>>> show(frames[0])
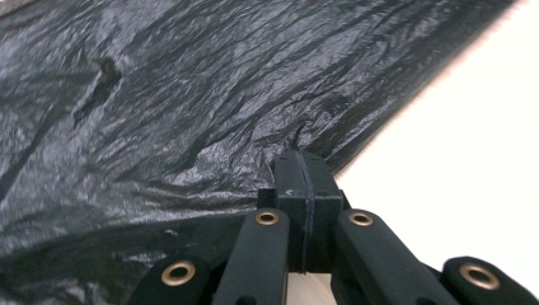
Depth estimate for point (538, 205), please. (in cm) The distance from the camera to point (538, 205) is 12.3 centimeters.
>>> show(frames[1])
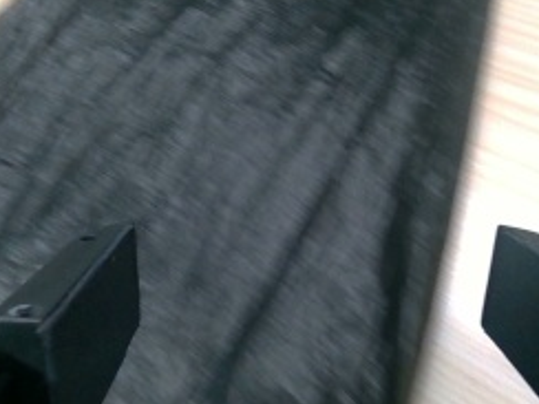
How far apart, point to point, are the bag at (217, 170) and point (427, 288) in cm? The direct distance between the bag at (217, 170) and point (427, 288) works out to 8.6 centimeters.
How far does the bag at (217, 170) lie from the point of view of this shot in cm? The depth at the bag at (217, 170) is 18.4 centimeters.
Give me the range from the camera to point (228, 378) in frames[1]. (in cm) Relative to the camera, point (228, 378) in frames[1] sits at a depth of 14.8 centimeters.
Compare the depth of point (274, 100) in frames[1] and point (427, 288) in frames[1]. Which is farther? Between point (427, 288) in frames[1] and point (274, 100) in frames[1], the one that lies farther from the camera is point (274, 100) in frames[1].
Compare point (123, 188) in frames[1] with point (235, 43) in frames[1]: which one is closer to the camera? Between point (123, 188) in frames[1] and point (235, 43) in frames[1], the lens is nearest to point (123, 188) in frames[1].
